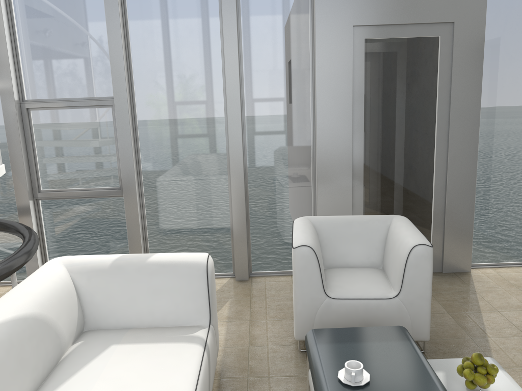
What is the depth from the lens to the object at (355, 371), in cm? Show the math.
Opposite edges: (353, 359), (353, 382)
True size across the view ≈ 9.6 cm
Apparent size = 382 − 359 = 23 px
Focal length ≈ 450 px
Distance from the camera = focal length × true size / apparent size = 450 × 9.6 / 23 = 187.8 cm
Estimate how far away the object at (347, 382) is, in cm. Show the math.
Opposite edges: (337, 376), (370, 378)
True size across the view ≈ 13.7 cm
Apparent size = √((370 − 337)² + (378 − 376)²) = 33 px
Distance from the camera = focal length × true size / apparent size = 450 × 13.7 / 33 = 186.8 cm
